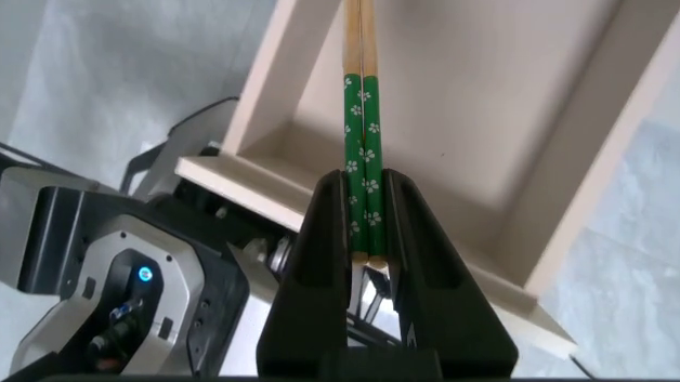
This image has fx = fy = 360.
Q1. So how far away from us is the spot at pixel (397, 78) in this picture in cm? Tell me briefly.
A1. The camera is separated from the spot at pixel (397, 78) by 47.7 cm.

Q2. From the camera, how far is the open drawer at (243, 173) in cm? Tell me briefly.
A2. The open drawer at (243, 173) has a depth from the camera of 35.1 cm.

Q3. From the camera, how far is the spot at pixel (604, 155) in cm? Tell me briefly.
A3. The spot at pixel (604, 155) is at a depth of 31.6 cm.

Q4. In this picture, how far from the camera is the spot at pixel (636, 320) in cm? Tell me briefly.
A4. Seen from the camera, the spot at pixel (636, 320) lies at a depth of 77.1 cm.

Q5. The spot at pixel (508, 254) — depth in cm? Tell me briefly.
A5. Seen from the camera, the spot at pixel (508, 254) lies at a depth of 41.8 cm.

